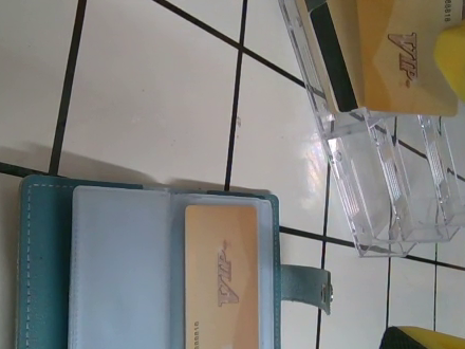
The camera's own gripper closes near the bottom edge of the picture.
The tan-beige card at (221, 233) — how far ahead of the fingertips along the approach axis, in cm? Leave out the unit. -> 11.2
Fingertips to the tan card at (411, 2): how far, in cm? Leave out the unit. -> 25.3
How far sideways must you move the gripper to be aligned with the tan-beige card at (221, 233), in cm? -> 2.3 to the right
